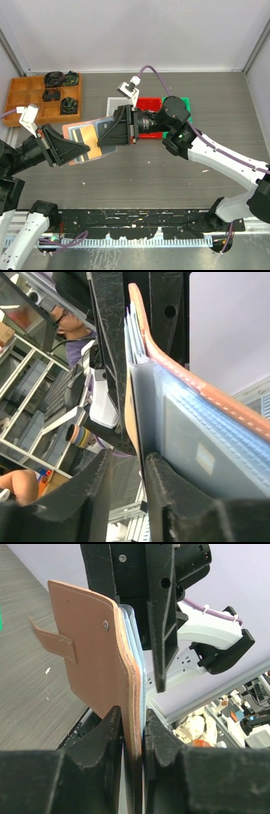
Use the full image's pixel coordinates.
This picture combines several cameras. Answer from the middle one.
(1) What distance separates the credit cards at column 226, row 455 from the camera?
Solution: The depth is 3.2 in.
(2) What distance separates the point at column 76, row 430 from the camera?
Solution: The depth is 142.8 in.
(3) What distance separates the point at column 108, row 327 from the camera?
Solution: The depth is 7.3 in.
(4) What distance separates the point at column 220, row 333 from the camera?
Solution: The depth is 26.5 in.
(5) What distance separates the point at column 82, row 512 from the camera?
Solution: The depth is 2.6 in.
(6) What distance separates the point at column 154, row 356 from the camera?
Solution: The depth is 4.2 in.
